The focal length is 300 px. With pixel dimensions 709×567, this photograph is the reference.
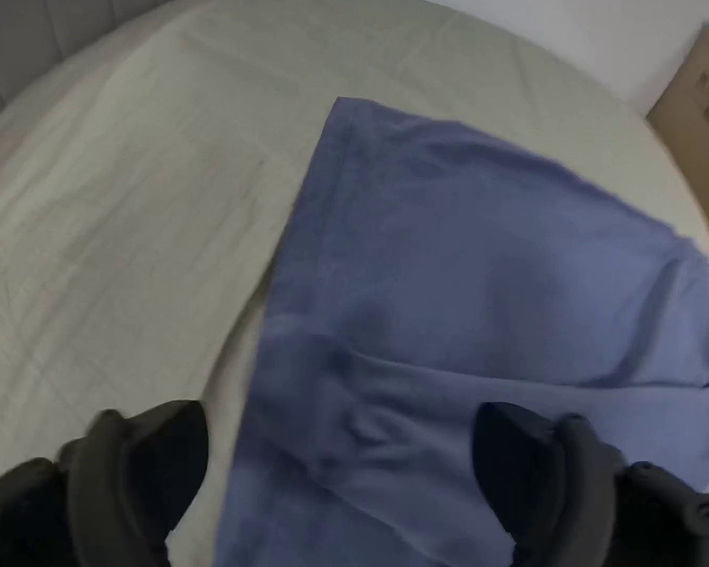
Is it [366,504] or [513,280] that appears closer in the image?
[366,504]

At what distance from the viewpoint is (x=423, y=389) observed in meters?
0.13

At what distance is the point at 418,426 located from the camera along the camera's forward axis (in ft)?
0.40

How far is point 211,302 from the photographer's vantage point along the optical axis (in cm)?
12.9

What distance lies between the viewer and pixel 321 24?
0.30 metres

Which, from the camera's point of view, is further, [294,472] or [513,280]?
[513,280]

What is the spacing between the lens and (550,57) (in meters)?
0.46

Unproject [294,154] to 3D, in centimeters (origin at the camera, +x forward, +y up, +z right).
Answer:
(17.5, 8.1, -3.8)

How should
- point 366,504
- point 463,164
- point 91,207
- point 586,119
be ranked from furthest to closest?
point 586,119 > point 463,164 > point 91,207 > point 366,504

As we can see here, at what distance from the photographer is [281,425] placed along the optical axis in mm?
112

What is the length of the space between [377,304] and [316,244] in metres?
0.04

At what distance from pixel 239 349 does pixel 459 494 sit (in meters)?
0.12

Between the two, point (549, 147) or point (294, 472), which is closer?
point (294, 472)

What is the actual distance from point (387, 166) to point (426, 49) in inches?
9.98

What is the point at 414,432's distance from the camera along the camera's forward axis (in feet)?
0.40

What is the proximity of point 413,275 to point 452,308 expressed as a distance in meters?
0.03

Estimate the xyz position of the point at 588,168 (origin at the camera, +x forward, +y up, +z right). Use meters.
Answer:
(0.243, 0.118, 0.253)

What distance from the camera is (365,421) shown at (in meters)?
0.12

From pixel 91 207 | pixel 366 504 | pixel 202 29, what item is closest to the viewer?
pixel 366 504

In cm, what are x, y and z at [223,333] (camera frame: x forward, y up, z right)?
(12.4, -2.3, -5.8)

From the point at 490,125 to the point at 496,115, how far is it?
2.8 centimetres

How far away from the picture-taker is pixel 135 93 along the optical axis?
190 mm

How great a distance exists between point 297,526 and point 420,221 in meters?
0.16
